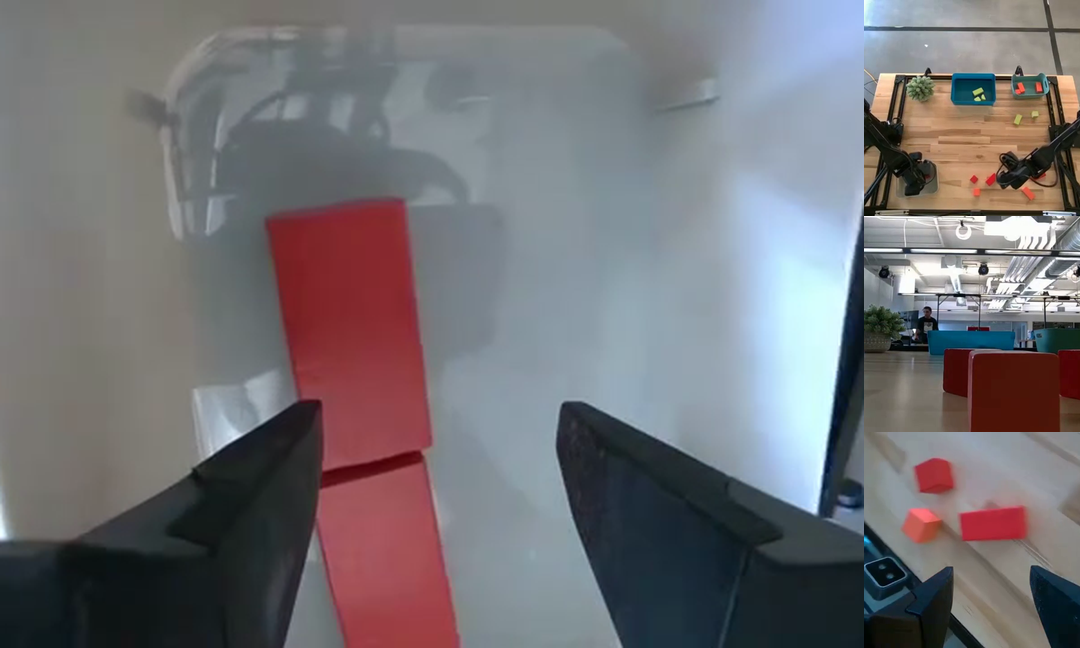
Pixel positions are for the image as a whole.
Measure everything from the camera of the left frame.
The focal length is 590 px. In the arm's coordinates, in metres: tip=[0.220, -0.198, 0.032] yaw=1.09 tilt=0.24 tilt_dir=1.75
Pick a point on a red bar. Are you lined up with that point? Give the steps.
Red bar: pixel (349, 324)
Spot straight below the gripper: (415, 384)
Error right in the image ≈ -0.016 m
Error up in the image ≈ 0.015 m
Image right, in the arm's axes = (cos(yaw), sin(yaw)) = (cos(1.09), sin(1.09)) = (0.462, 0.887)
Image up, in the arm's axes = (-sin(yaw), cos(yaw)) = (-0.887, 0.462)
Move = error right × image right + error up × image up = -0.016 × (0.462, 0.887) + 0.015 × (-0.887, 0.462) = (-0.021, -0.007) m
Target = tip + move = (0.220, -0.198) + (-0.021, -0.007) = (0.199, -0.205) m
Distance to move = √((-0.021)² + (-0.007)²) = 0.022 m
Lined up (within 0.02 m)? 0.022 ≥ 0.02, so no
